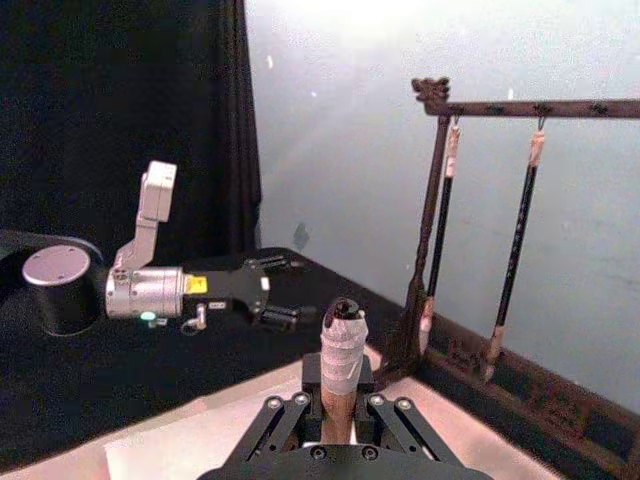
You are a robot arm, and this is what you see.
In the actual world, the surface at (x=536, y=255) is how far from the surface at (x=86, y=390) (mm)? It's about 604 mm.
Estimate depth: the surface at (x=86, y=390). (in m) The camera is 0.492 m from the surface at (x=86, y=390).
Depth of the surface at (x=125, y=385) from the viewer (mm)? The camera is 500 mm from the surface at (x=125, y=385).
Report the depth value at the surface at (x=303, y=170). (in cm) I'd estimate 91.4 cm.
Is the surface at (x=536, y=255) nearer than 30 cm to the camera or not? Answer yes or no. No.
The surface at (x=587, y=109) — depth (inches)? Roughly 11.8 in.
